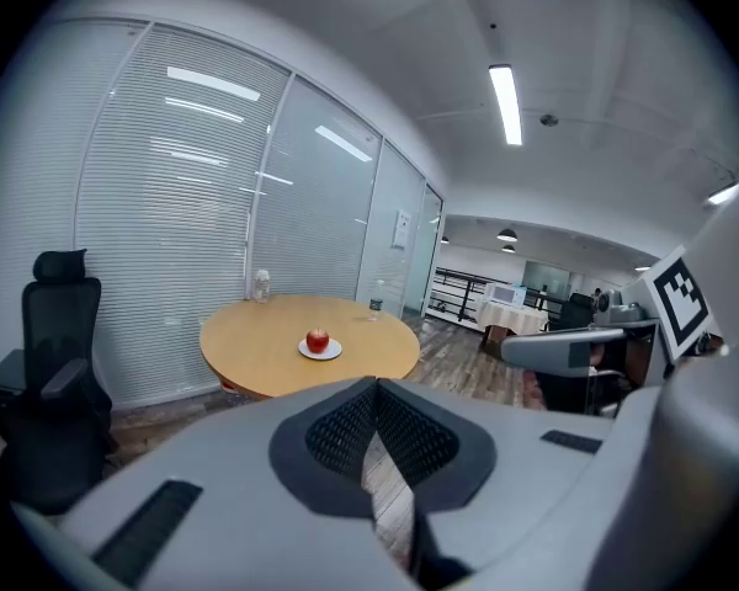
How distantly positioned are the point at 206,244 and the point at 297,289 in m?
0.712

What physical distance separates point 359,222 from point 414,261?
1.413 metres

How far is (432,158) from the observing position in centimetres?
246.9

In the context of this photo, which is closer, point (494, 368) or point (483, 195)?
point (494, 368)

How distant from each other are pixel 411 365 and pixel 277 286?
3.551 feet

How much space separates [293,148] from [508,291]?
282.4 centimetres

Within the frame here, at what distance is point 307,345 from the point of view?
61.7 cm

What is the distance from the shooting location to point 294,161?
1.077m

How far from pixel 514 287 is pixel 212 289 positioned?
311.3 centimetres

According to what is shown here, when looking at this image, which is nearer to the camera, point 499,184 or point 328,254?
point 328,254

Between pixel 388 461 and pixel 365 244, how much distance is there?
5.838 ft

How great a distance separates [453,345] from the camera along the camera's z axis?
2.532m

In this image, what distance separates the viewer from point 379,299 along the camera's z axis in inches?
39.39

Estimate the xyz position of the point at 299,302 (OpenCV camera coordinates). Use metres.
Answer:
(-0.433, 0.043, 1.120)

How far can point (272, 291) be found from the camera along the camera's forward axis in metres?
1.250

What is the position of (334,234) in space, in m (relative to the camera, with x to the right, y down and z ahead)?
(-0.303, -0.523, 1.535)

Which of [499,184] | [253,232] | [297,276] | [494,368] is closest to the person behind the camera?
[253,232]

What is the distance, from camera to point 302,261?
137.5 cm

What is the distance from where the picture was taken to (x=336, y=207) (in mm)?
1471

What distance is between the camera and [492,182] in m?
2.771

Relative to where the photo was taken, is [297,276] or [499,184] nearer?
[297,276]

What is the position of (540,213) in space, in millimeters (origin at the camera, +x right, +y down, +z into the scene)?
(2949, -1414, 2342)

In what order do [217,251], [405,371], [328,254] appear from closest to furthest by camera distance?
[405,371] < [217,251] < [328,254]
